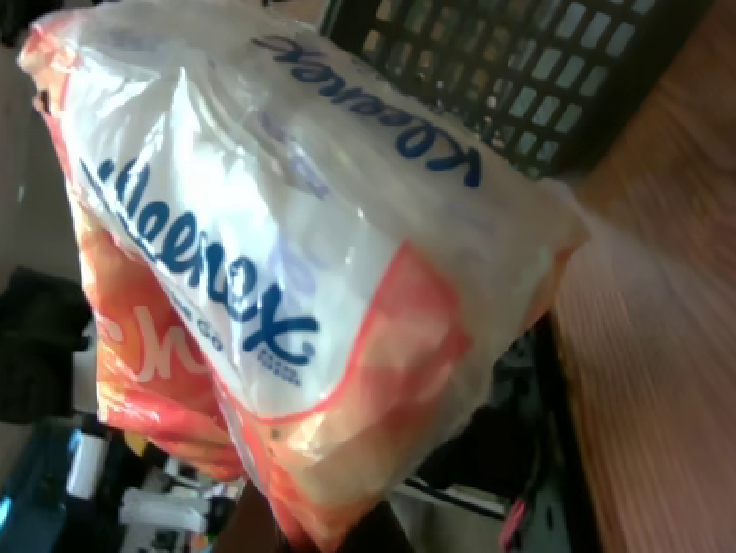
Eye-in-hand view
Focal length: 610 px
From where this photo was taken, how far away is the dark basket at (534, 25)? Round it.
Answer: Somewhere near 19 in.
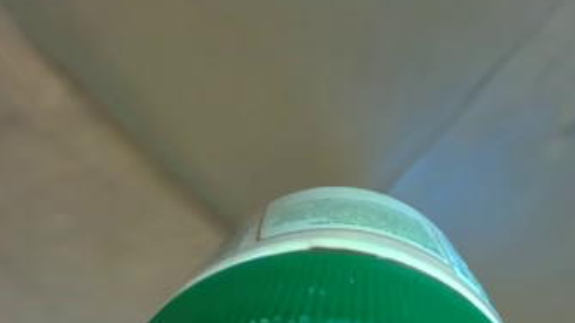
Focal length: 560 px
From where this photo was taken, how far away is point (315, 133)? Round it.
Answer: Somewhere near 14 in.
